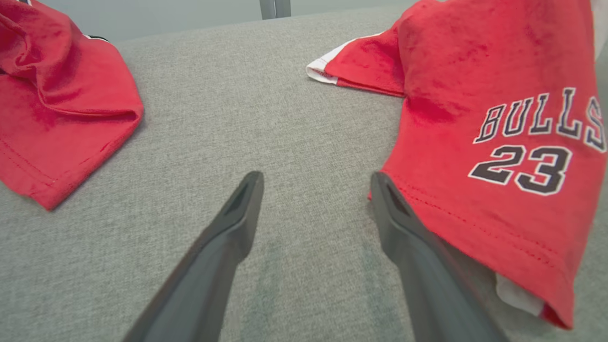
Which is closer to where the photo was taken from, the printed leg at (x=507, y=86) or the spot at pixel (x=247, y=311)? spot at pixel (x=247, y=311)
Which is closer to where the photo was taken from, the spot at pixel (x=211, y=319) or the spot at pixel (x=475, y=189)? spot at pixel (x=211, y=319)
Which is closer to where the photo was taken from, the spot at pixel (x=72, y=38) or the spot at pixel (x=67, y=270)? spot at pixel (x=67, y=270)
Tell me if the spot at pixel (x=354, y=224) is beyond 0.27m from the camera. no
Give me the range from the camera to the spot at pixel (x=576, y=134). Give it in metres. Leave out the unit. 0.118
